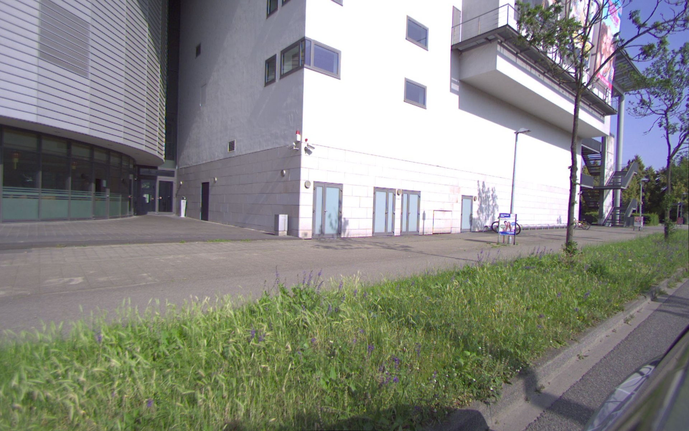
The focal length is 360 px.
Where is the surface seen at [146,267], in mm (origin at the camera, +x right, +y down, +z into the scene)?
(-3767, 1050, 6946)

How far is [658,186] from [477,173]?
237ft

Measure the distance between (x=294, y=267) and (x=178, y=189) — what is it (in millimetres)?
20663

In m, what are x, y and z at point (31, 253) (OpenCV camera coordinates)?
(-6.69, 0.88, 7.74)

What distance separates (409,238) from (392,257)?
5773 mm

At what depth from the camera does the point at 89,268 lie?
6649 mm

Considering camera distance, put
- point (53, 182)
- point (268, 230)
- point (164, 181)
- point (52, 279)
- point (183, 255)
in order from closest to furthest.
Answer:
point (52, 279) → point (183, 255) → point (268, 230) → point (53, 182) → point (164, 181)

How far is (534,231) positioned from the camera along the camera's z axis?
22174 millimetres

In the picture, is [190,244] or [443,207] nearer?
[190,244]

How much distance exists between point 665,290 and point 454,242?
7.70 metres

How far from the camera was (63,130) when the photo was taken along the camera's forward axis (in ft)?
42.8

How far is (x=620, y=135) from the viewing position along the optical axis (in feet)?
147

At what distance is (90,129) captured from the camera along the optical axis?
13.8 meters

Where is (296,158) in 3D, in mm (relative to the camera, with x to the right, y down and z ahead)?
(-1684, -1948, 13776)

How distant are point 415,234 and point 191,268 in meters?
12.5

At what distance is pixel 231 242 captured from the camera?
11109 mm

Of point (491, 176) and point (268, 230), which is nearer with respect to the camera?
point (268, 230)

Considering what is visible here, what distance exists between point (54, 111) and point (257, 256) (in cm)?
980

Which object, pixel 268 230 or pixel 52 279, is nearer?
pixel 52 279

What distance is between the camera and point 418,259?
935 centimetres

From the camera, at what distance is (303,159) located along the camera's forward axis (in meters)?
13.5

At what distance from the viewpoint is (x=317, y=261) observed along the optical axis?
851 centimetres

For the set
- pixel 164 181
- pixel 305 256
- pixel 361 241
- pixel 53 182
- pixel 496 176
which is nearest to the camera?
pixel 305 256
